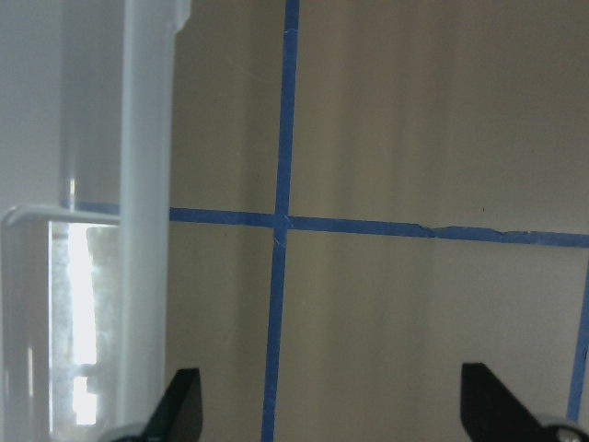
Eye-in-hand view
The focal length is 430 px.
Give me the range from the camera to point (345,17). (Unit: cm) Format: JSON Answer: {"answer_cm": 30}
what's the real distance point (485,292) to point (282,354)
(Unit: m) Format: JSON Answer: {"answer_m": 0.16}
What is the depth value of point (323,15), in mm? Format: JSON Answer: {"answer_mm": 302}
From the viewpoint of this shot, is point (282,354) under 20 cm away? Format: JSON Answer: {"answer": false}
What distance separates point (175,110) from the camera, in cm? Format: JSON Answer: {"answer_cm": 31}
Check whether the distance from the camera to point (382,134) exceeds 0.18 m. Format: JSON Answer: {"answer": true}
